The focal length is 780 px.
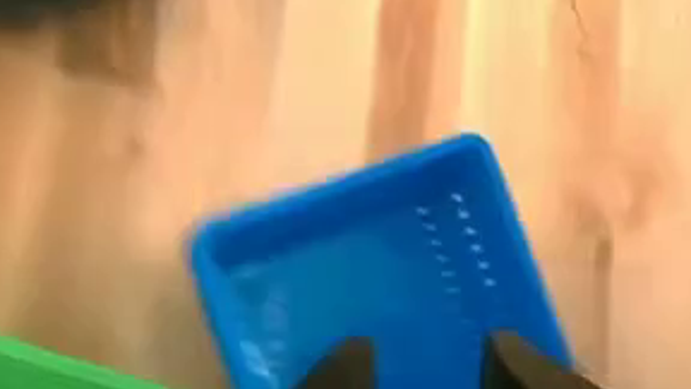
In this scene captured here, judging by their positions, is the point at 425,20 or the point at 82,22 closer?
the point at 82,22

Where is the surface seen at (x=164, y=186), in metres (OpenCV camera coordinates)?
(-0.073, -0.003, 0.312)

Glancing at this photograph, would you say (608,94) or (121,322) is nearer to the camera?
(121,322)

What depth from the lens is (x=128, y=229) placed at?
30.4cm

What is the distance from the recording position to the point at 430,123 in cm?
36.0

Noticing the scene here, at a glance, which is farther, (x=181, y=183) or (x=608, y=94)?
(x=608, y=94)

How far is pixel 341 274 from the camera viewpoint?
12.74 inches

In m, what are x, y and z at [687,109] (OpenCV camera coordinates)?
(0.183, -0.045, 0.417)

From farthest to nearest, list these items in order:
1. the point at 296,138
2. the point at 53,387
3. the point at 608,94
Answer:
1. the point at 608,94
2. the point at 296,138
3. the point at 53,387

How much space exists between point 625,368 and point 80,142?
27.0 centimetres

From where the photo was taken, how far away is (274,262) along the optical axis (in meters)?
0.315

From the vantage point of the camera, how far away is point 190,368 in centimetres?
30.2

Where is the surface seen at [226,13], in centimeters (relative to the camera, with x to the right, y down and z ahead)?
(-5.1, -7.7, 33.6)

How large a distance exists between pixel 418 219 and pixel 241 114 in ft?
0.284

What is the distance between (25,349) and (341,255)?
0.444ft

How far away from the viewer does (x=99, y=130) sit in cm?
30.8

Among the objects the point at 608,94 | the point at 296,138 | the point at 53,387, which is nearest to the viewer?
the point at 53,387

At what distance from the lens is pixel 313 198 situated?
27.8 cm

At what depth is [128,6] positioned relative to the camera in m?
0.322

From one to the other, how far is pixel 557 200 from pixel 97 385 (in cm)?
23.5

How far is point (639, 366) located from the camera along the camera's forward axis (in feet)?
1.231

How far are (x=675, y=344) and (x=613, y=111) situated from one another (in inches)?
4.80

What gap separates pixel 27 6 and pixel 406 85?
0.535 feet
